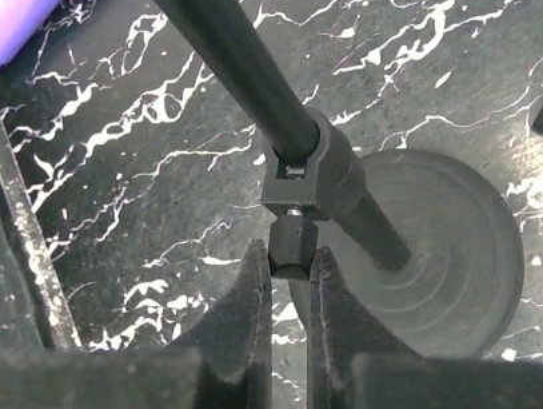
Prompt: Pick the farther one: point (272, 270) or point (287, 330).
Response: point (287, 330)

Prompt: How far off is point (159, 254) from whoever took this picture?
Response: 0.342 m

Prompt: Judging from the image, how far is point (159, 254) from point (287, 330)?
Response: 0.098 m

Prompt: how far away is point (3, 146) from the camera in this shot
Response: 0.404 m

